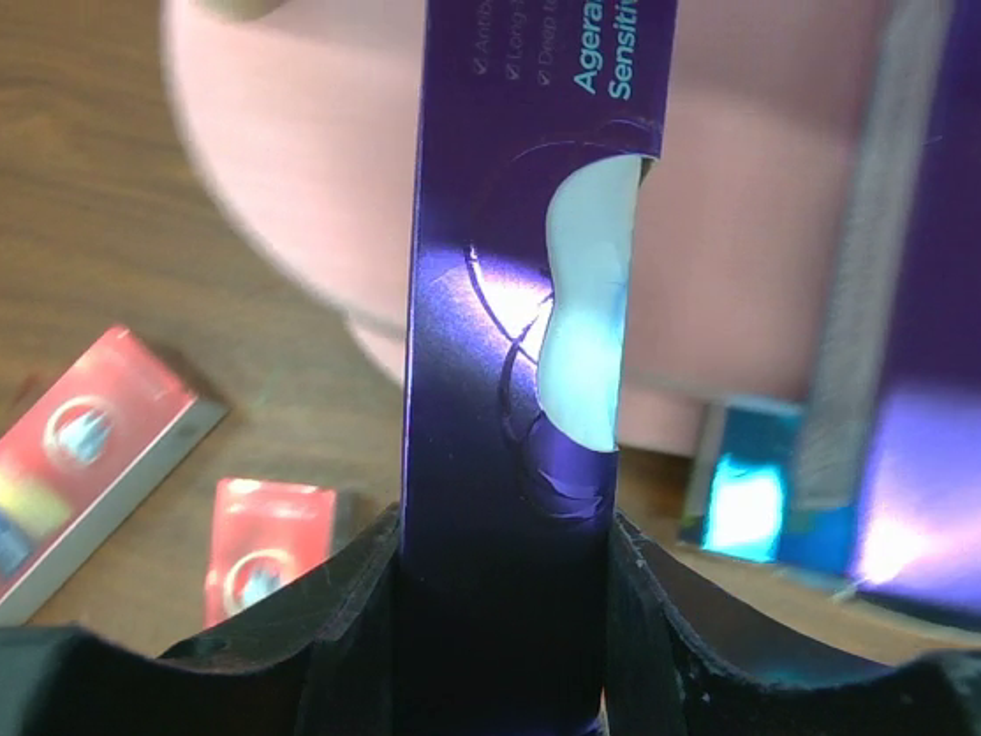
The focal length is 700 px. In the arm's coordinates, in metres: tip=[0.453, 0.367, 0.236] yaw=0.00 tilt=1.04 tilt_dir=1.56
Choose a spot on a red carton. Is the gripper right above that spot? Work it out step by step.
Red carton: pixel (18, 523)
Going straight down, the gripper lands at: (506, 516)
Error right in the image ≈ -0.225 m
Error up in the image ≈ 0.005 m
Image right, in the arm's axes = (cos(yaw), sin(yaw)) = (cos(0.00), sin(0.00)) = (1.000, 0.000)
Image up, in the arm's axes = (-sin(yaw), cos(yaw)) = (0.000, 1.000)
Move = error right × image right + error up × image up = -0.225 × (1.000, 0.000) + 0.005 × (0.000, 1.000) = (-0.225, 0.005) m
New position = tip + move = (0.453, 0.367) + (-0.225, 0.005) = (0.228, 0.372) m
Length of the move = √((-0.225)² + 0.005²) = 0.225 m
Lined up (within 0.02 m)? 0.225 ≥ 0.02, so no
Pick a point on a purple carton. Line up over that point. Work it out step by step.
Purple carton: pixel (543, 101)
Going straight down, the gripper lands at: (506, 516)
Error right in the image ≈ 0.007 m
Error up in the image ≈ 0.066 m
Image right, in the arm's axes = (cos(yaw), sin(yaw)) = (cos(0.00), sin(0.00)) = (1.000, 0.000)
Image up, in the arm's axes = (-sin(yaw), cos(yaw)) = (0.000, 1.000)
Move = error right × image right + error up × image up = 0.007 × (1.000, 0.000) + 0.066 × (0.000, 1.000) = (0.007, 0.066) m
New position = tip + move = (0.453, 0.367) + (0.007, 0.066) = (0.460, 0.433) m
Length of the move = √(0.007² + 0.066²) = 0.066 m
Lined up before moving (within 0.02 m)? 0.066 ≥ 0.02, so no
